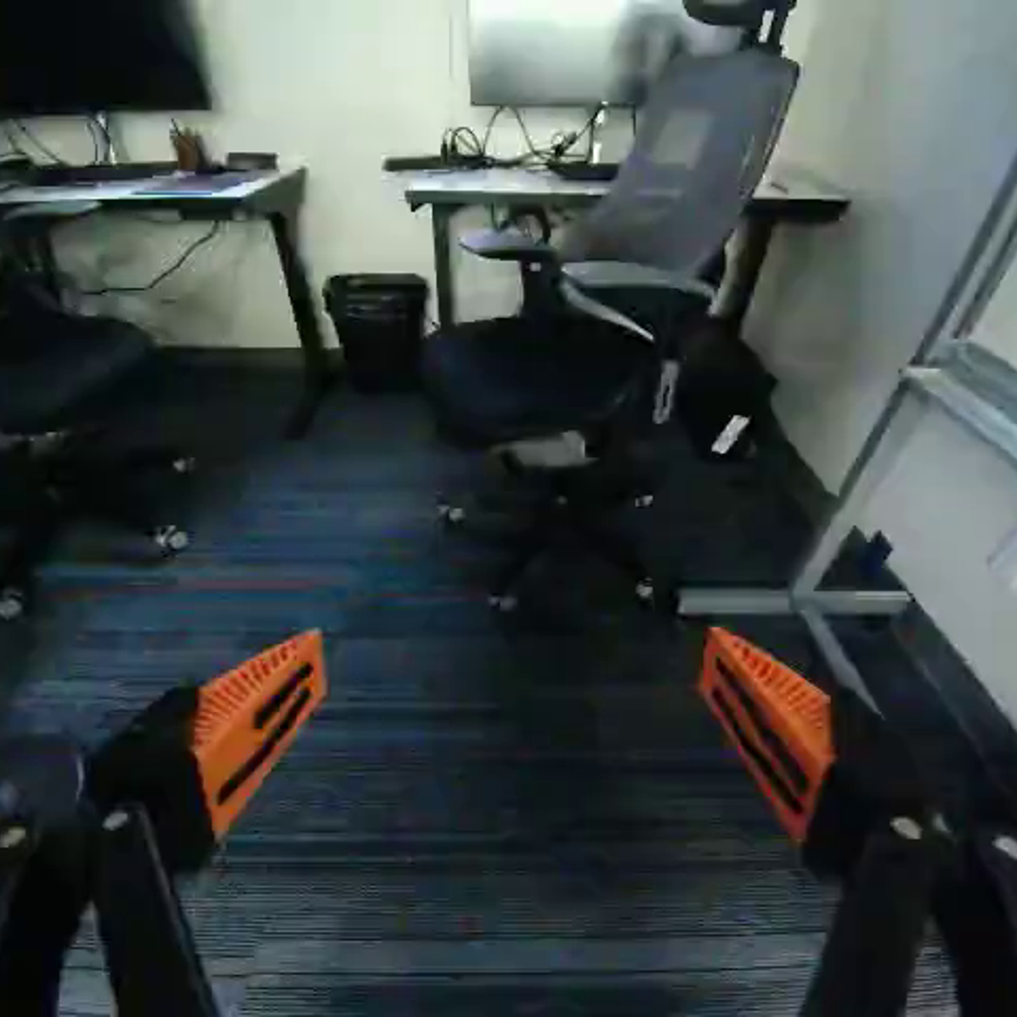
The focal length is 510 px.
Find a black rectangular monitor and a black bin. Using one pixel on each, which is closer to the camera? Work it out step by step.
Black rectangular monitor: at (5, 58), depth ≈ 141.2 cm
Black bin: at (378, 312), depth ≈ 188.0 cm
Comparison: 141.2 < 188.0
Answer: black rectangular monitor
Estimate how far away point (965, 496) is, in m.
1.059
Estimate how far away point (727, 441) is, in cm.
172.6
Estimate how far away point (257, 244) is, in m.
1.945
